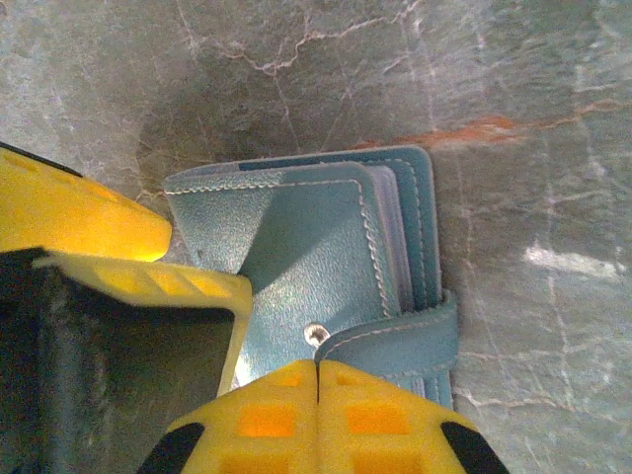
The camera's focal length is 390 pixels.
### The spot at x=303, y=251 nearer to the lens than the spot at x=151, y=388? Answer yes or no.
No.

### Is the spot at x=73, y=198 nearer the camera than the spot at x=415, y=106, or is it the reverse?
The spot at x=415, y=106.

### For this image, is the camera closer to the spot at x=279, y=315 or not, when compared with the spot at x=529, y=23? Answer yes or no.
No.

